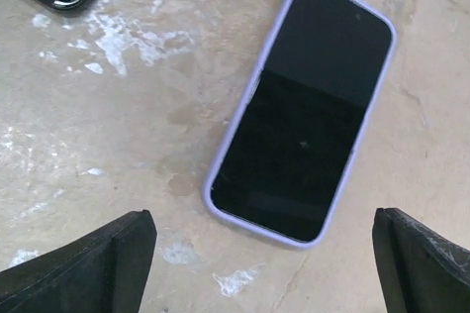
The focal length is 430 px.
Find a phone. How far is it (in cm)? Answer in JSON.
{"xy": [291, 140], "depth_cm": 23.9}
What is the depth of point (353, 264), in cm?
26.5
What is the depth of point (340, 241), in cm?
26.2
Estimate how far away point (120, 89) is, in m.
0.219
